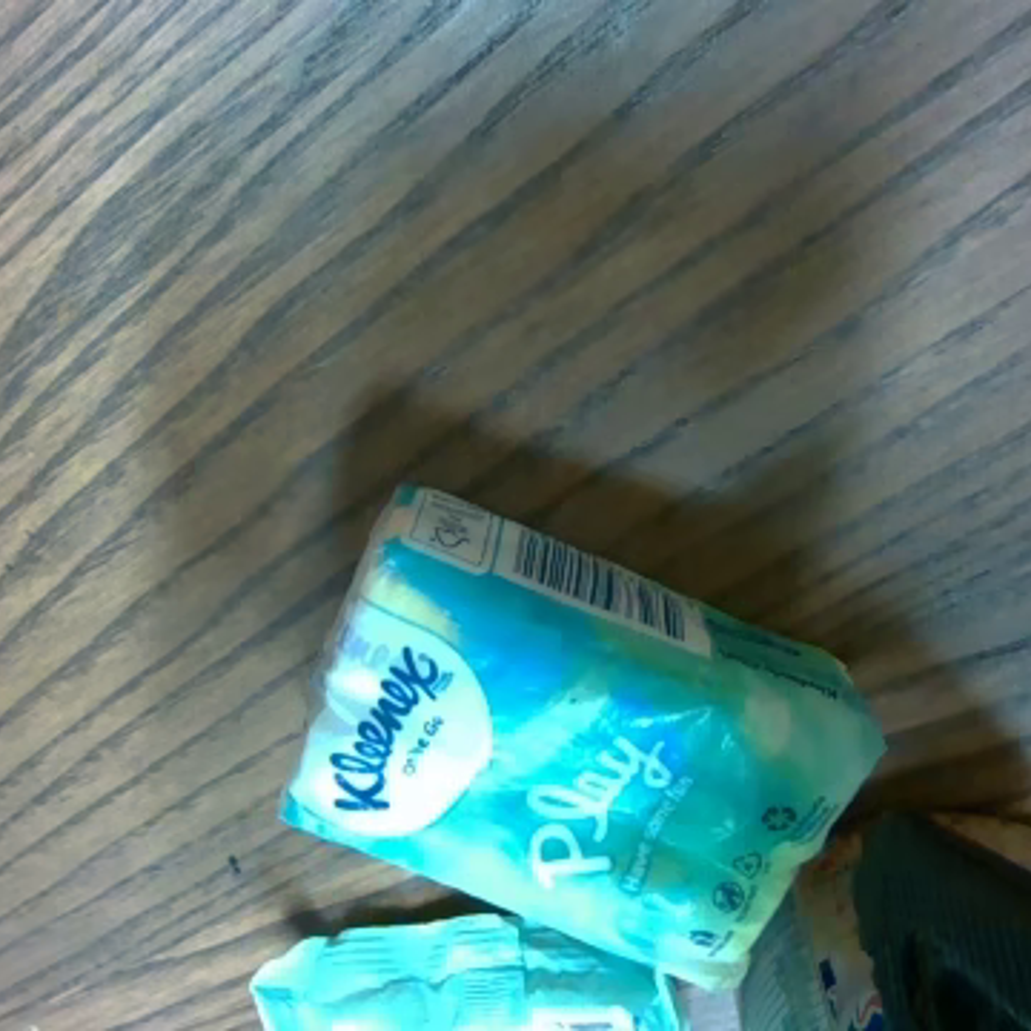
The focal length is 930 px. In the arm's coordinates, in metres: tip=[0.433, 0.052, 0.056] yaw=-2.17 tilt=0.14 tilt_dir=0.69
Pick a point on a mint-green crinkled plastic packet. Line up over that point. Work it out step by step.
Mint-green crinkled plastic packet: at (585, 748)
Where the gripper would land: (444, 700)
Offset right in the image ≈ 0.018 m
Offset up in the image ≈ -0.005 m
Image right, in the arm's axes = (cos(yaw), sin(yaw)) = (cos(-2.17), sin(-2.17)) = (-0.564, -0.826)
Image up, in the arm's axes = (-sin(yaw), cos(yaw)) = (0.826, -0.564)
Move = offset right × image right + offset up × image up = 0.018 × (-0.564, -0.826) + (-0.005) × (0.826, -0.564) = (-0.014, -0.012) m
New position = tip + move = (0.433, 0.052) + (-0.014, -0.012) = (0.419, 0.040) m
Length of the move = √((-0.014)² + (-0.012)²) = 0.018 m
Lined up already (within 0.02 m)? 0.018 < 0.02, so yes
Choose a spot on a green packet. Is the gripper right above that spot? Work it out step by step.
Green packet: at (471, 972)
Where the gripper would land: (444, 700)
Offset right in the image ≈ 0.003 m
Offset up in the image ≈ -0.084 m
Image right, in the arm's axes = (cos(yaw), sin(yaw)) = (cos(-2.17), sin(-2.17)) = (-0.564, -0.826)
Image up, in the arm's axes = (-sin(yaw), cos(yaw)) = (0.826, -0.564)
Move = offset right × image right + offset up × image up = 0.003 × (-0.564, -0.826) + (-0.084) × (0.826, -0.564) = (-0.071, 0.045) m
New position = tip + move = (0.433, 0.052) + (-0.071, 0.045) = (0.362, 0.097) m
Length of the move = √((-0.071)² + 0.045²) = 0.084 m
Lined up (within 0.02 m)? 0.084 ≥ 0.02, so no
